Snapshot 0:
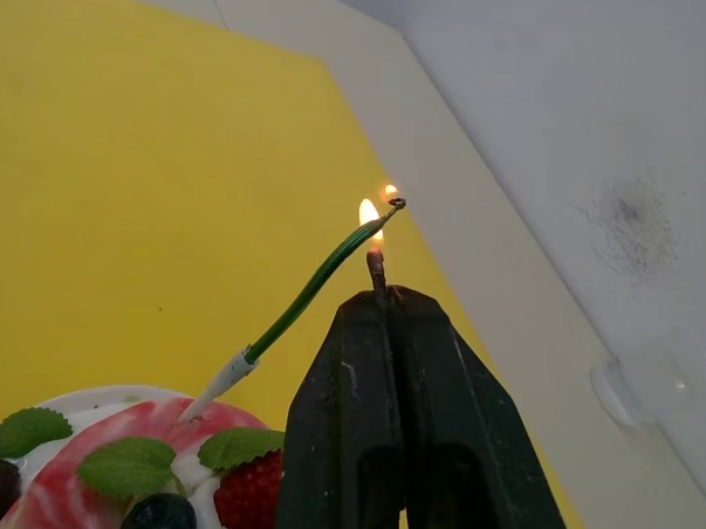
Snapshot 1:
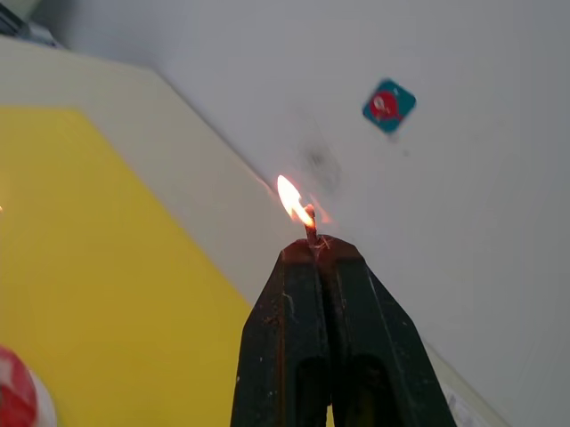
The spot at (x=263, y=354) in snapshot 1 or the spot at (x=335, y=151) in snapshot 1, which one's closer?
the spot at (x=263, y=354) in snapshot 1
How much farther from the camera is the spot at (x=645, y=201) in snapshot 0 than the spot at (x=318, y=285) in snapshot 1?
0.476 m
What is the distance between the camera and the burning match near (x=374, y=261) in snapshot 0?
0.112 m
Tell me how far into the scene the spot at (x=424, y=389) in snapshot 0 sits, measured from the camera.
0.066 m
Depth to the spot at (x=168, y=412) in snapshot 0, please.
0.126 m
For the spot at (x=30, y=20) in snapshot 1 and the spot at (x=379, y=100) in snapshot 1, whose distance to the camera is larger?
the spot at (x=30, y=20) in snapshot 1
